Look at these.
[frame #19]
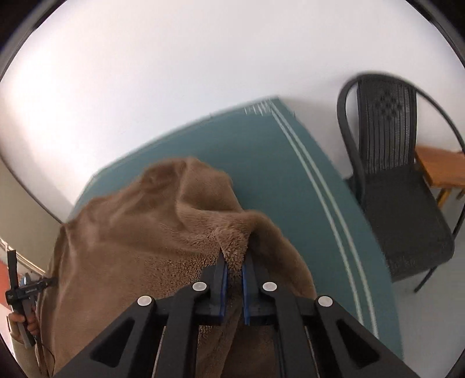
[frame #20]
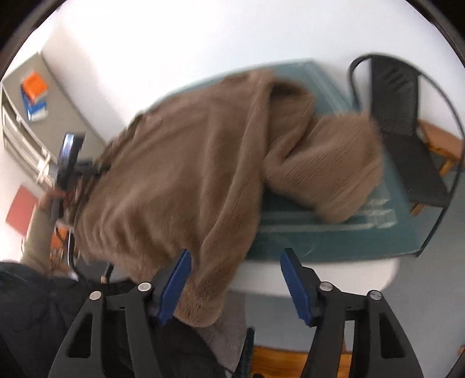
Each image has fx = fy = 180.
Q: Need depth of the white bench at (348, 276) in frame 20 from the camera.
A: I'd estimate 120 millimeters.
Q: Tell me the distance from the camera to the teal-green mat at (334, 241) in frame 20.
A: Somewhere near 141 millimeters.
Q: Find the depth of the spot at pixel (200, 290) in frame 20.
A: Looks like 128 millimeters.
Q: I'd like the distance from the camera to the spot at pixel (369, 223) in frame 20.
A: It's about 136 millimeters away.
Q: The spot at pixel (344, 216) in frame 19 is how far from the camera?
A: It's 169 millimeters away.
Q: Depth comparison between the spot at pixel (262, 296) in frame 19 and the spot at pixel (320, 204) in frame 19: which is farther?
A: The spot at pixel (320, 204) in frame 19, by depth.
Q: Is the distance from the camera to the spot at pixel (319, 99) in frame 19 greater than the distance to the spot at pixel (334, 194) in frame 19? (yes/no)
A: yes
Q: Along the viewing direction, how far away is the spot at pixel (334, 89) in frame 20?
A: Roughly 295 millimeters from the viewpoint.
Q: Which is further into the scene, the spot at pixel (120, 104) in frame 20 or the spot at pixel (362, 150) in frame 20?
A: I'd go with the spot at pixel (120, 104) in frame 20.
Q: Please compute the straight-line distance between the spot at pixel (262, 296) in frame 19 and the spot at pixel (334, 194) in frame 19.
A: Around 167 millimeters, point to point.
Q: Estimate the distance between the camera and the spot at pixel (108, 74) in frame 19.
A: Its depth is about 330 millimeters.
